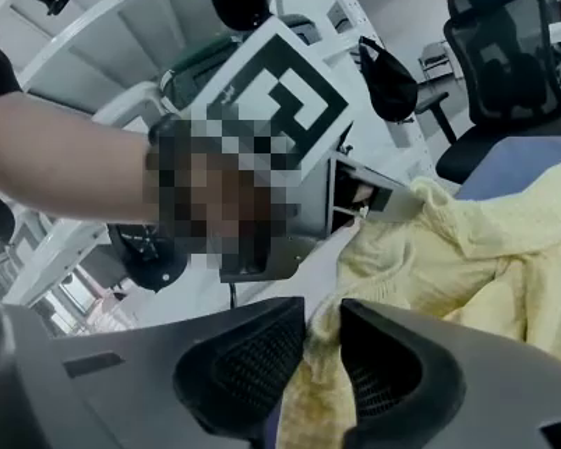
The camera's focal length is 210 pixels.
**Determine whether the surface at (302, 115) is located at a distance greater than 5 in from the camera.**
No

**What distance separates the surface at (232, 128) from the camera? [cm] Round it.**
The surface at (232, 128) appears at a camera distance of 9 cm.

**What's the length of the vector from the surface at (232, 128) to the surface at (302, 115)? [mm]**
The Euclidean distance from the surface at (232, 128) to the surface at (302, 115) measures 33 mm.

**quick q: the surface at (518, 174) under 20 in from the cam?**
Yes

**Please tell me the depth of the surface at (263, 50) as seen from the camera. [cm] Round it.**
From the viewpoint of this photo, the surface at (263, 50) is 8 cm away.

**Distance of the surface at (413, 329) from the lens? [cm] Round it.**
The range from the camera to the surface at (413, 329) is 7 cm.

